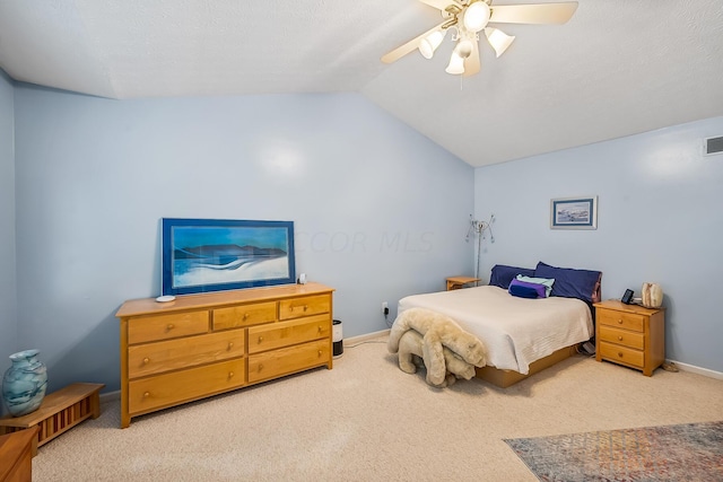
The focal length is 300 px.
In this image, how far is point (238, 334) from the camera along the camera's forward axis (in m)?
2.48

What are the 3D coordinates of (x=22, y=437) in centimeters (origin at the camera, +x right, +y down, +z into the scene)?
(-132, 76, 118)

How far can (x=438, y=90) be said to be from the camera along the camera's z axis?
3330mm

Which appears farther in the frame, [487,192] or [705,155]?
[487,192]

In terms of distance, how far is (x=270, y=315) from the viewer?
104 inches

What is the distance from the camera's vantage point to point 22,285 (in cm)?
220

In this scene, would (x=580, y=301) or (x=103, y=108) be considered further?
(x=580, y=301)

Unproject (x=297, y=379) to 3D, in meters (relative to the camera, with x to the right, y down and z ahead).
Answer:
(-0.59, 1.28, 2.80)

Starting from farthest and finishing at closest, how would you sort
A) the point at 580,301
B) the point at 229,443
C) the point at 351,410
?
1. the point at 580,301
2. the point at 351,410
3. the point at 229,443

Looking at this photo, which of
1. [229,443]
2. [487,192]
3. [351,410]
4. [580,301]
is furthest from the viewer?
[487,192]

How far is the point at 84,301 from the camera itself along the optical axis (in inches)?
93.4

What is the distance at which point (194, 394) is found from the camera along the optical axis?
2.31 meters

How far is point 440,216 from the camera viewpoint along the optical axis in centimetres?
456

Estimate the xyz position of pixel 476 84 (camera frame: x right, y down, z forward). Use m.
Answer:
(1.17, -1.60, 3.11)

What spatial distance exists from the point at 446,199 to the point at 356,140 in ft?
5.72

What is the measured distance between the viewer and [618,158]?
11.2 ft

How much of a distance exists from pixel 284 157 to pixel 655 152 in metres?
3.85

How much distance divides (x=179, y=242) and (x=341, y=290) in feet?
5.80

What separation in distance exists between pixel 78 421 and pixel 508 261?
4.89m

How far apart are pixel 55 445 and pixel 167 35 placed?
2.65 metres

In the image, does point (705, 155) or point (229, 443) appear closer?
point (229, 443)

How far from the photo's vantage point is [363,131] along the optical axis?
3.77 metres

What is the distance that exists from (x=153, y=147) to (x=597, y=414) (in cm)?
410
